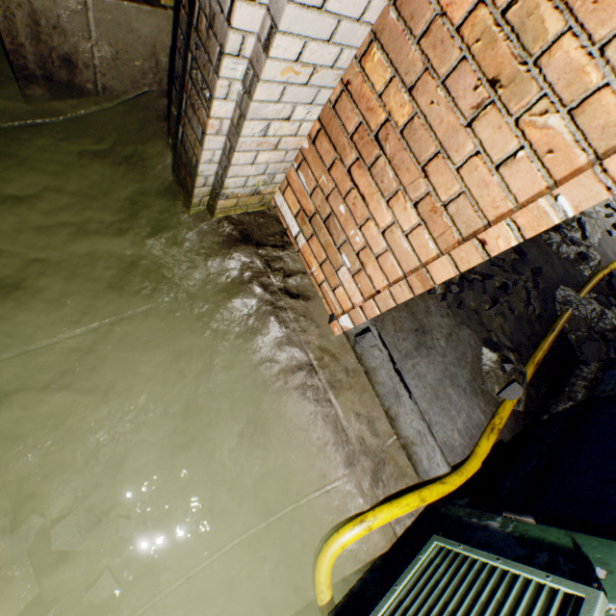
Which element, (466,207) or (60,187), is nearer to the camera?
(466,207)

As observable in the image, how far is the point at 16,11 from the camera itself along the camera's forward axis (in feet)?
4.23

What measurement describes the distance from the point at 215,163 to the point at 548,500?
8.51ft

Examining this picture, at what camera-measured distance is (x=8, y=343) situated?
4.65 feet

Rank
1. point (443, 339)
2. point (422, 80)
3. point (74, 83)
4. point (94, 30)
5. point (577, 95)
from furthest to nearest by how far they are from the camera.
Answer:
1. point (443, 339)
2. point (74, 83)
3. point (94, 30)
4. point (422, 80)
5. point (577, 95)

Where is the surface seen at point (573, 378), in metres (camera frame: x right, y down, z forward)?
(2.42, 0.64, 2.81)

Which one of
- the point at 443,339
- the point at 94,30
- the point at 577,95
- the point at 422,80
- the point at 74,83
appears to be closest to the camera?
the point at 577,95

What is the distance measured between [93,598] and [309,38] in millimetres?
2199

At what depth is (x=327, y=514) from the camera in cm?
155

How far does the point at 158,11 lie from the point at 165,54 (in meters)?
0.21

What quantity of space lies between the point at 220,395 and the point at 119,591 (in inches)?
34.4

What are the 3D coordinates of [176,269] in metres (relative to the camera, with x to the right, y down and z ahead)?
(-0.73, -0.21, 1.72)

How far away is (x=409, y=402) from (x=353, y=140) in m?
1.49

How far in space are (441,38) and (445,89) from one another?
0.46 ft

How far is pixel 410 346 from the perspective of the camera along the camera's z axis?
2104 mm

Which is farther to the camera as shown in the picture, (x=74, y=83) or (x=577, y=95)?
(x=74, y=83)

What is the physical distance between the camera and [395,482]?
167 cm

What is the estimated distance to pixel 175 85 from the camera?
149 centimetres

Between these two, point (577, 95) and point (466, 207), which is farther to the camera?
point (466, 207)

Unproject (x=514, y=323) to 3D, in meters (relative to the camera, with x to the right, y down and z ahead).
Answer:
(1.86, 0.14, 2.77)

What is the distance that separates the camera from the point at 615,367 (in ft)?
9.24

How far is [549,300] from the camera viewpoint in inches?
127

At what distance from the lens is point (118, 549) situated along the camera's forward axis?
134cm
